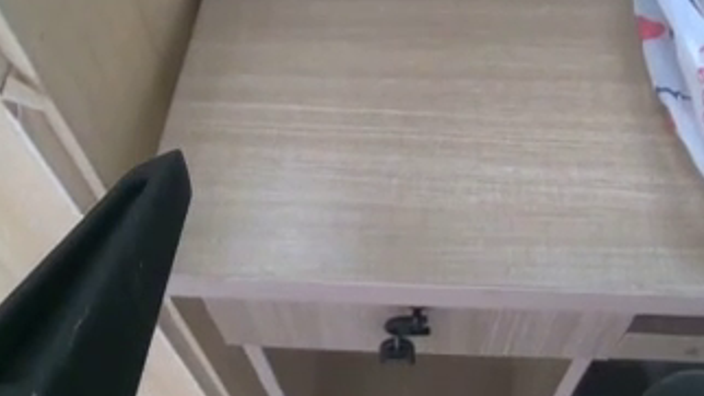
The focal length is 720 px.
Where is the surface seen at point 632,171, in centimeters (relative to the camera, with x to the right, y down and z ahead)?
(17.9, -1.6, 45.6)

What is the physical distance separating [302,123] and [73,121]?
141 millimetres

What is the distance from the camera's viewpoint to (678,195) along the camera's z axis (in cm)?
44.5

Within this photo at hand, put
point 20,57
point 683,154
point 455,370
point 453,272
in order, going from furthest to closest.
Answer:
1. point 455,370
2. point 683,154
3. point 453,272
4. point 20,57

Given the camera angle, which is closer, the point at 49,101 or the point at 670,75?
the point at 49,101

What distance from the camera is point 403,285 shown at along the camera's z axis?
419 millimetres

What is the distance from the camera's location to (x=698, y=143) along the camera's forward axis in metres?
0.43

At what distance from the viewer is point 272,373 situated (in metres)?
0.66

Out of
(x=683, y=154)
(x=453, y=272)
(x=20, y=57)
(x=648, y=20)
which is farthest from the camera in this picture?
(x=648, y=20)

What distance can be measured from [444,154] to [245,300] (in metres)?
0.16

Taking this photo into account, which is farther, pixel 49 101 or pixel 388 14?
pixel 388 14

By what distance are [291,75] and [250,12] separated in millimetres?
74

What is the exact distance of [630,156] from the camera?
0.46 metres

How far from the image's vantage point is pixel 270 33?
0.54m

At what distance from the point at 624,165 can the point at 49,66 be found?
0.34m

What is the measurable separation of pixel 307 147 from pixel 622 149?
0.20m

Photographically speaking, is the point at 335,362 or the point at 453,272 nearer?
the point at 453,272

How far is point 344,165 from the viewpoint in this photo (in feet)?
1.53

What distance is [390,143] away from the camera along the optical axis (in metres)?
0.48

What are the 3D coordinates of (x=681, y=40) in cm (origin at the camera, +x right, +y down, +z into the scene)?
(20.2, -9.6, 43.7)

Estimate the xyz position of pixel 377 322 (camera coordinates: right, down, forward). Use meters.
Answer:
(0.017, 0.084, 0.485)

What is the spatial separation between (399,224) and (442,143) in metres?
0.07

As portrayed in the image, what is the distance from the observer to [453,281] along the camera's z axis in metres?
0.42
